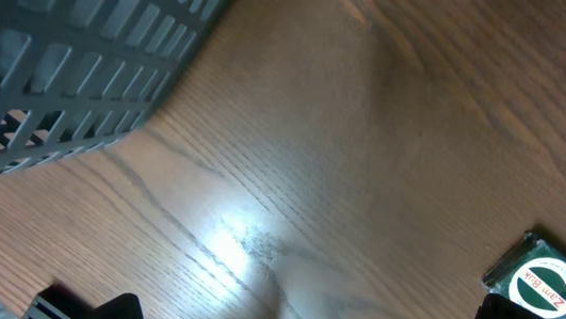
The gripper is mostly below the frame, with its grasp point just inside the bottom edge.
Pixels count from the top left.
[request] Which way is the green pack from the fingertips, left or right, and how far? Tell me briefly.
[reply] It comes to 194 mm right.
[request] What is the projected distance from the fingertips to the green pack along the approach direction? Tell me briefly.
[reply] 159 mm from the fingertips.
